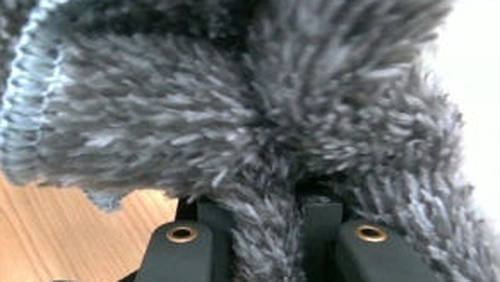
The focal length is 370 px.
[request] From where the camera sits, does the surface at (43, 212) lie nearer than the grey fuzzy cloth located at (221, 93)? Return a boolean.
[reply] false
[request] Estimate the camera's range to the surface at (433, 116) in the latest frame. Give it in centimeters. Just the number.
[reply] 7.9
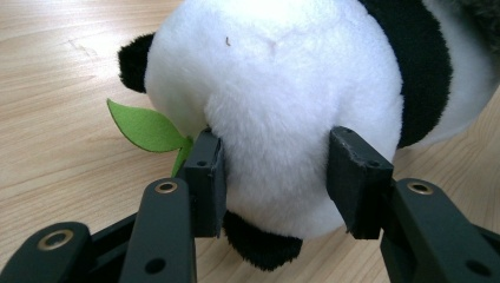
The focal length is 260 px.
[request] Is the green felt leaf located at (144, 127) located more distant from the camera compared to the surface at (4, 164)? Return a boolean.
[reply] false
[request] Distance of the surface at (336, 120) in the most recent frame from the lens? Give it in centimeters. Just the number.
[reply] 9.1
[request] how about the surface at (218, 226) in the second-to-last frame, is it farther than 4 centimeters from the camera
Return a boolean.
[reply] true
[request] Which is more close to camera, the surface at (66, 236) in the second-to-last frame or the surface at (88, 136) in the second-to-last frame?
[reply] surface at (88, 136) in the second-to-last frame
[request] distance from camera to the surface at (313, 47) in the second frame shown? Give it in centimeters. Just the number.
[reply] 8.7
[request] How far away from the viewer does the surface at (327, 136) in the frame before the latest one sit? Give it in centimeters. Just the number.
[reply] 7.5
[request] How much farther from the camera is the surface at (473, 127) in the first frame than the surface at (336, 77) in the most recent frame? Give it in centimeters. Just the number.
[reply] 12.0
